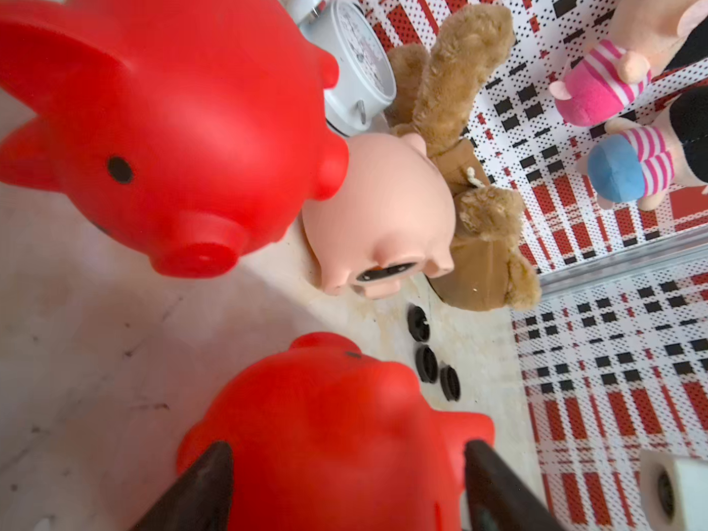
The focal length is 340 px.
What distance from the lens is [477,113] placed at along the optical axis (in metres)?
0.545

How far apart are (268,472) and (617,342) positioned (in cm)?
76.1

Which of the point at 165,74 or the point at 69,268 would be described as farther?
the point at 69,268

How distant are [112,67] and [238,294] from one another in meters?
0.124

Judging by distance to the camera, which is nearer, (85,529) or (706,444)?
(85,529)

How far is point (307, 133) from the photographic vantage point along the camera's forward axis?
0.419ft

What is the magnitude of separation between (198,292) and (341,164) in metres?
0.097

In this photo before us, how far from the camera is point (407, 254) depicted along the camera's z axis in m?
0.200

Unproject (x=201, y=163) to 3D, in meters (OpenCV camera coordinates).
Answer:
(-0.047, -0.029, 0.103)

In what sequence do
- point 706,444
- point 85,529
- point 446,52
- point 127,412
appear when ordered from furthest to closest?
point 706,444 > point 446,52 > point 127,412 > point 85,529

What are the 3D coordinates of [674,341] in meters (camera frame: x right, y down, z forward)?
(0.551, 0.123, 0.599)

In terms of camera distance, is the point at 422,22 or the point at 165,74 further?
the point at 422,22

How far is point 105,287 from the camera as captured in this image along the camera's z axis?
0.141 metres

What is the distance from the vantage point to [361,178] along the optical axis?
210 mm

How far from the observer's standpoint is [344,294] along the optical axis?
27.6 centimetres

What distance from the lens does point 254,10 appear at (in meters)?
0.118

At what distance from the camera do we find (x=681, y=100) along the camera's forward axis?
1.490 ft

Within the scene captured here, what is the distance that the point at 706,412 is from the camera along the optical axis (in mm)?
531

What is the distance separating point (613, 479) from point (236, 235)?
2.337 ft

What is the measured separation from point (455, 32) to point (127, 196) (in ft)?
1.024

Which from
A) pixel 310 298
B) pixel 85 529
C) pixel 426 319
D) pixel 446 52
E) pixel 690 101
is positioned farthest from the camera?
pixel 690 101

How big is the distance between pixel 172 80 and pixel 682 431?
767mm

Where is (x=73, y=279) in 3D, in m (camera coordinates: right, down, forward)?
(-0.112, 0.005, 0.133)
